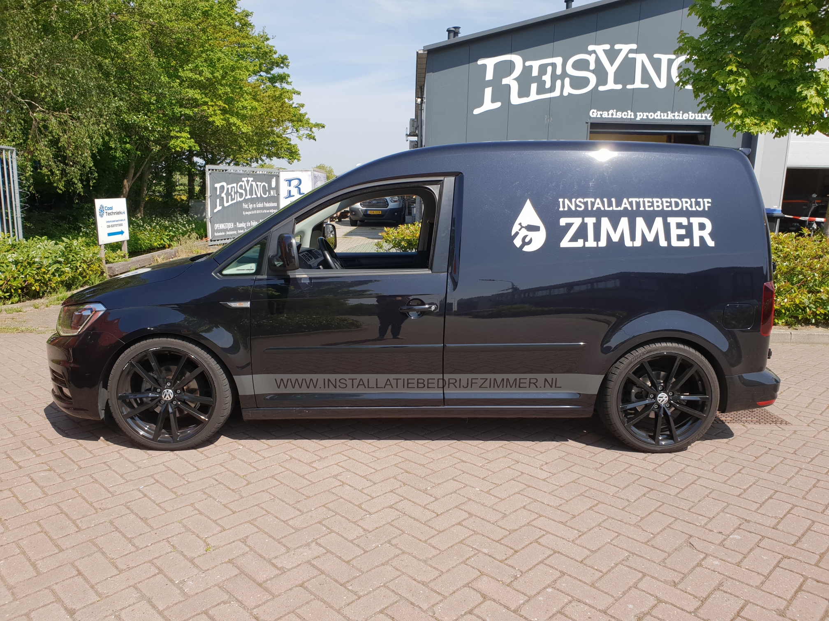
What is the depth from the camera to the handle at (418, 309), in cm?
324.8
